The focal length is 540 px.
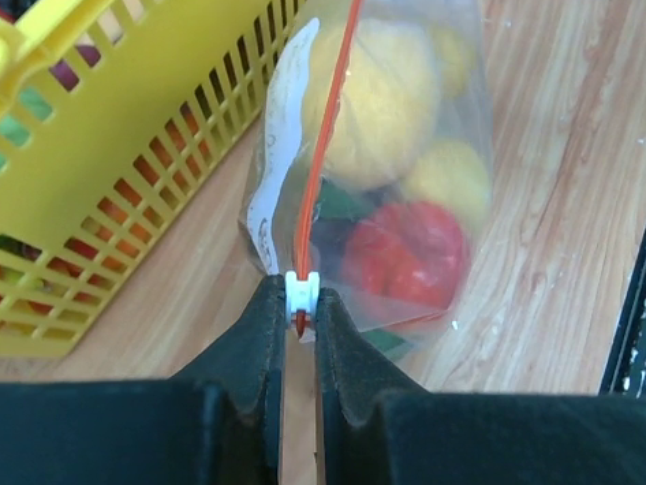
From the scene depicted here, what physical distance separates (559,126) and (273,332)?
1.279 ft

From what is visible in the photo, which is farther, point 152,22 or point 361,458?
point 152,22

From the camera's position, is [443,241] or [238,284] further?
[238,284]

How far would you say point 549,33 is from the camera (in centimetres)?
45.3

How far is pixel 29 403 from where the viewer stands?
3.3 cm

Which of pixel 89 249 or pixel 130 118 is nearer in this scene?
pixel 130 118

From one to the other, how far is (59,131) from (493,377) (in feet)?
0.99

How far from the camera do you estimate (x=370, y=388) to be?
0.259ft

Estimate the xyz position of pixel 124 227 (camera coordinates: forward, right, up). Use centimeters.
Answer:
(34.8, -13.1, 1.0)

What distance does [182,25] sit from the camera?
282 millimetres

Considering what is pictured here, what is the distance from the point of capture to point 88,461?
1.23 inches

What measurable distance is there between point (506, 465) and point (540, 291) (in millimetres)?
375

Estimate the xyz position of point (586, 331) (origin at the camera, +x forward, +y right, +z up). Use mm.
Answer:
(368, 179, -60)

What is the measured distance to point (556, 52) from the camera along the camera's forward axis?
0.45 metres

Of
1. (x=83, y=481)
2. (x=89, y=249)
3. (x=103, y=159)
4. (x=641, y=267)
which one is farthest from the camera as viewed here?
(x=641, y=267)

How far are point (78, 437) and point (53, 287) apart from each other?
1.068ft

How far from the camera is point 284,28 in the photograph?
1.291ft

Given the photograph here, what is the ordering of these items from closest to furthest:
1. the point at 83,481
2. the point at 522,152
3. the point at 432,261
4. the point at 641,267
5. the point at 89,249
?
1. the point at 83,481
2. the point at 432,261
3. the point at 89,249
4. the point at 641,267
5. the point at 522,152

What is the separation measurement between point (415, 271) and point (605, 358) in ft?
0.66

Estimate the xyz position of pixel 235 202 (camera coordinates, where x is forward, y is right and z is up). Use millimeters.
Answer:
(422, -70, 32)

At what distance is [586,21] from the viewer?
0.45m

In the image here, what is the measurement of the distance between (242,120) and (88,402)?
0.41 meters

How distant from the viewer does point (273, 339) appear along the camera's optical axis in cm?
10.0
